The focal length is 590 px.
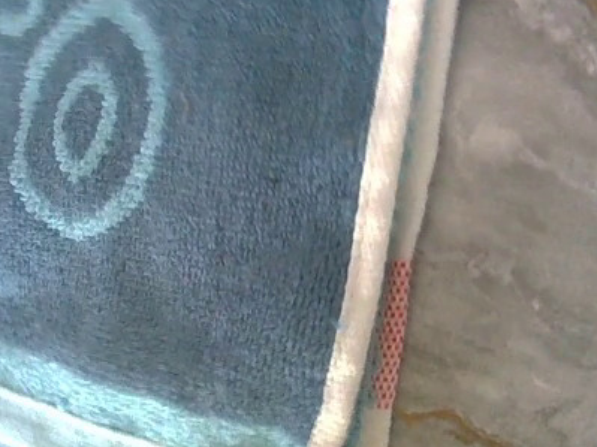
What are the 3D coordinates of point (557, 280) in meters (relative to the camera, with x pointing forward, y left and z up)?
(0.097, -0.043, -0.010)

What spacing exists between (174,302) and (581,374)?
7.4cm

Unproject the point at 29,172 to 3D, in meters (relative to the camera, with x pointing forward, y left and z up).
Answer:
(0.125, 0.058, 0.011)

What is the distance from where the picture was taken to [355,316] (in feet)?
0.345

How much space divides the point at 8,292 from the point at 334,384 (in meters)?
0.076

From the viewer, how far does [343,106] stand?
0.106 m

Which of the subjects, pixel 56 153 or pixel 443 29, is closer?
pixel 443 29

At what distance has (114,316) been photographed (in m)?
0.118

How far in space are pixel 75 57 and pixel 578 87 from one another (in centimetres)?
9.6

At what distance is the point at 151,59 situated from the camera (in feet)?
0.387

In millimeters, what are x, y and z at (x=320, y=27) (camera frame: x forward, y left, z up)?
(108, -4, 35)

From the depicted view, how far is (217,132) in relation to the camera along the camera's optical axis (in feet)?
0.371

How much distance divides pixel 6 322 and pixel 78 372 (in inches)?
0.89

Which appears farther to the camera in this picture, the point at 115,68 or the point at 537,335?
the point at 115,68

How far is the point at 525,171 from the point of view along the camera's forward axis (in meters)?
0.098

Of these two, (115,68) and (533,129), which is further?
(115,68)

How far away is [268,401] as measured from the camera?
111mm

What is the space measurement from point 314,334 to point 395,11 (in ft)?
0.190

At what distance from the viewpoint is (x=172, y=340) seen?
0.371ft

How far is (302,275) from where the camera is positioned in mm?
108

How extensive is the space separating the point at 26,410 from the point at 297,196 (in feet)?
0.266
